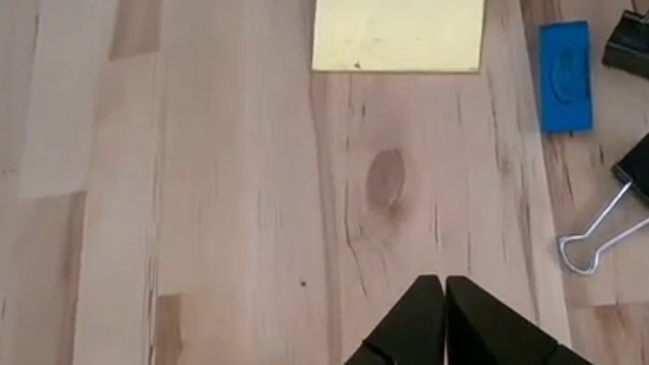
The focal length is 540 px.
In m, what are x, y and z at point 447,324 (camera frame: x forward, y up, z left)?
(0.084, -0.023, -0.020)

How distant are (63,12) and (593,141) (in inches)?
11.48

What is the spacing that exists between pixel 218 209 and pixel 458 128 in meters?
0.114

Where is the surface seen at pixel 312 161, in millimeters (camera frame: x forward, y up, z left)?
(241, 9, 4)

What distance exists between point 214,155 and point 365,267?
0.306ft

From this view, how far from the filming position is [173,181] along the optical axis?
0.875 feet

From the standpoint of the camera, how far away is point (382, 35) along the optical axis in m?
0.242

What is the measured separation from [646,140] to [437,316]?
143mm

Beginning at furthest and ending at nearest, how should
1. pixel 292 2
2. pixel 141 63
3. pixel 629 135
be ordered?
pixel 141 63
pixel 292 2
pixel 629 135

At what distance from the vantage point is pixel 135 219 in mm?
269

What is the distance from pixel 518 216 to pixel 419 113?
6.1 centimetres

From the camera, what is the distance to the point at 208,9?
28.8cm

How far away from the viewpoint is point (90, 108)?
29.9cm

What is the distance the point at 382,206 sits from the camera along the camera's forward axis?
0.733ft

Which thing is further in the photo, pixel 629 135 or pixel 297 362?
pixel 297 362

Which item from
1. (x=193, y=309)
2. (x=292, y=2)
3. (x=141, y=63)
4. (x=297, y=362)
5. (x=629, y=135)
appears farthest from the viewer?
(x=141, y=63)

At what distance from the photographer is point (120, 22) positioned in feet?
1.013

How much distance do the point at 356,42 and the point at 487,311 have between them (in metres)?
0.185

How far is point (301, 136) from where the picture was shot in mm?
247

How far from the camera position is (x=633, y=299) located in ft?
0.582

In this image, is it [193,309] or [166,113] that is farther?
[166,113]

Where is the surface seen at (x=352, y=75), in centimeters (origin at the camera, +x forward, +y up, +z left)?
(24.6, 4.8, -1.4)
